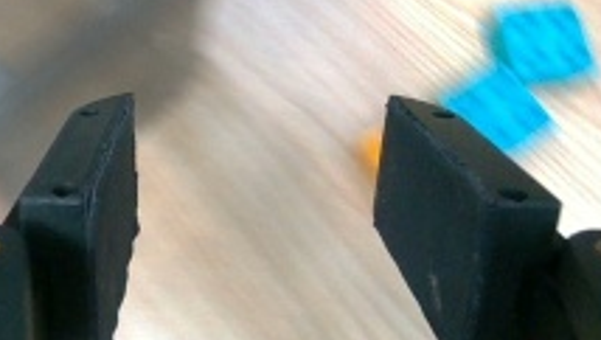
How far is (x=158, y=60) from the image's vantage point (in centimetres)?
25.7

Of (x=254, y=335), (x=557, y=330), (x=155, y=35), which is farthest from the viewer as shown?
(x=155, y=35)

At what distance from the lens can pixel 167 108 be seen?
25.3 cm

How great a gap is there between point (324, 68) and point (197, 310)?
0.372 feet

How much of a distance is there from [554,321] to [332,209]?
177 millimetres

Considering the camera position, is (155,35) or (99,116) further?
(155,35)

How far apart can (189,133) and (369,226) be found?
82 millimetres

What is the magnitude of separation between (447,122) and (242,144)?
0.165 metres

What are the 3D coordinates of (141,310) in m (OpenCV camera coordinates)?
(-0.062, 0.054, 0.235)

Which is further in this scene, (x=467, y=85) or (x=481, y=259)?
(x=467, y=85)

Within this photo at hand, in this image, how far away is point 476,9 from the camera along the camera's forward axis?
0.923 feet

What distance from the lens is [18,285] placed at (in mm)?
61

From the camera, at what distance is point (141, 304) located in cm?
23.5

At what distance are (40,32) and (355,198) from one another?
0.153 meters

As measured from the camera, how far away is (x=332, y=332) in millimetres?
243

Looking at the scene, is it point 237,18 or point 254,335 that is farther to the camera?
point 237,18

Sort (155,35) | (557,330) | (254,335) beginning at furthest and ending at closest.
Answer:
(155,35) → (254,335) → (557,330)

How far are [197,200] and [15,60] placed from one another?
0.101m

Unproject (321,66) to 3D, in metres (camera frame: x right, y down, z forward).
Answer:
(0.008, -0.045, 0.266)

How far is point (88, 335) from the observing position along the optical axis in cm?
7.4

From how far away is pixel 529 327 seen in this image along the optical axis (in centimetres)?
8.2

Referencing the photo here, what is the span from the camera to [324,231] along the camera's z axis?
25.1 centimetres

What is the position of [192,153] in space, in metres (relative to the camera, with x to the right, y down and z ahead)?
(-0.045, -0.007, 0.251)
